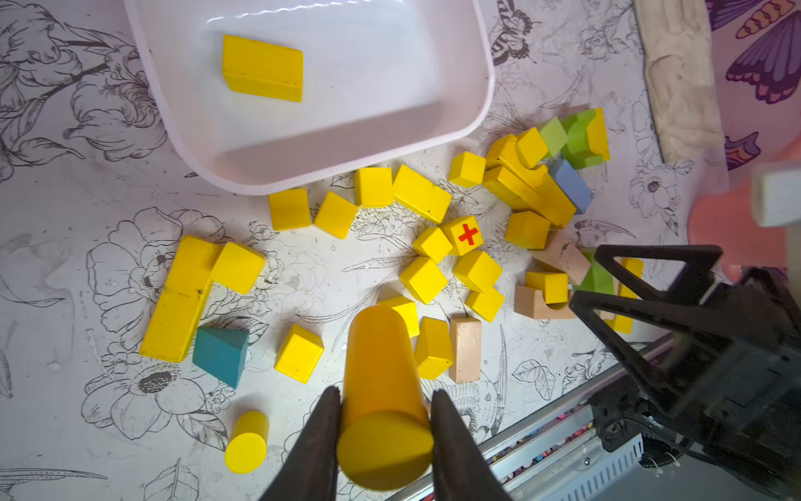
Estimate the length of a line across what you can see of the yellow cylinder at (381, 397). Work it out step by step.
Physical size ≈ 2.6 cm
Endpoints: (343, 394), (423, 402)
Size in the image = √((423 - 343)² + (402 - 394)²) = 80 px
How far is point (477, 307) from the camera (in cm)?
29.3
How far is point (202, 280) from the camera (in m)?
0.22
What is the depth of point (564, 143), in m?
0.30
